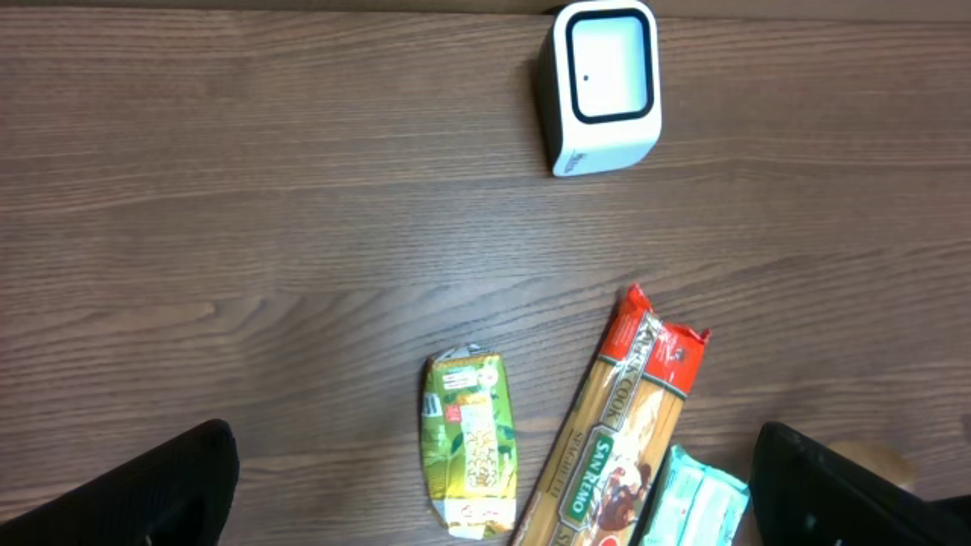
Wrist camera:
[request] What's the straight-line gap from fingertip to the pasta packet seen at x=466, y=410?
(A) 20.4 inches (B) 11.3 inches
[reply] B
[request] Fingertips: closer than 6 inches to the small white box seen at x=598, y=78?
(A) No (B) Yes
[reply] A
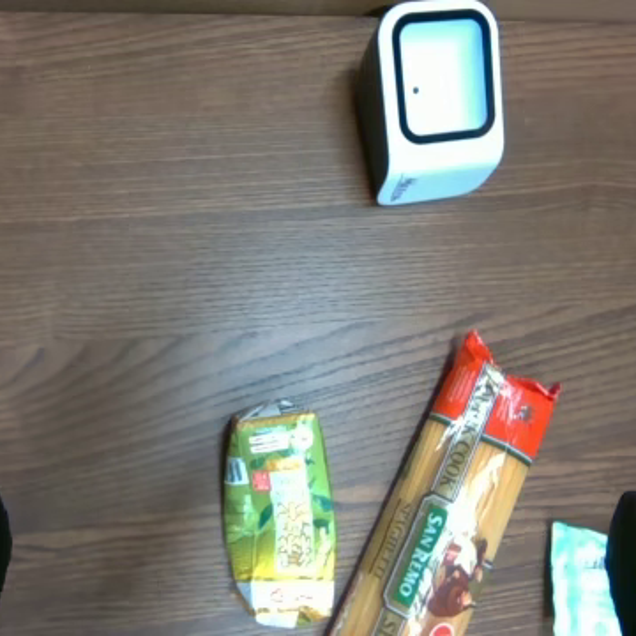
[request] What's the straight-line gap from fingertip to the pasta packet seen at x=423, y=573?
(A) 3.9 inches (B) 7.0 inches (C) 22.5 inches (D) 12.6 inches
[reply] D
